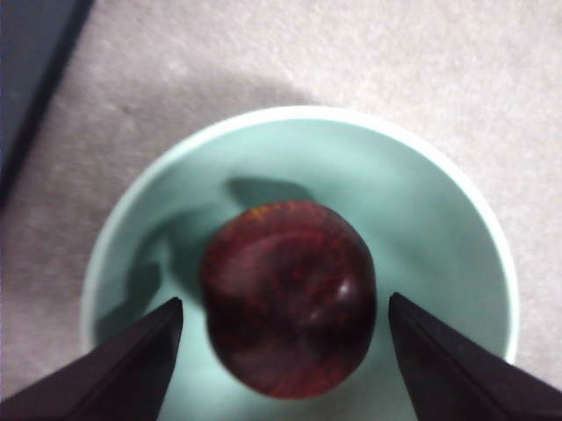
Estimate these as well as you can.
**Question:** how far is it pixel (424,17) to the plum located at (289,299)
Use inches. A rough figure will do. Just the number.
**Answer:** 5

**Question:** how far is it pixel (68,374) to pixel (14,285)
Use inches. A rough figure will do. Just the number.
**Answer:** 4

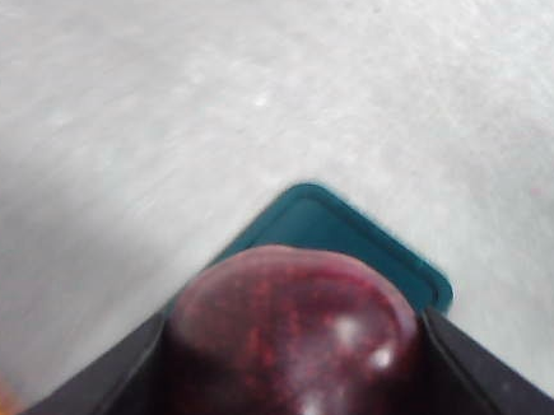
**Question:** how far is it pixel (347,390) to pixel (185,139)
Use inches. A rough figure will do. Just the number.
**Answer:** 17

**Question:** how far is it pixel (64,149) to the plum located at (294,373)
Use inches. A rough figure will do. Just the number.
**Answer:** 18

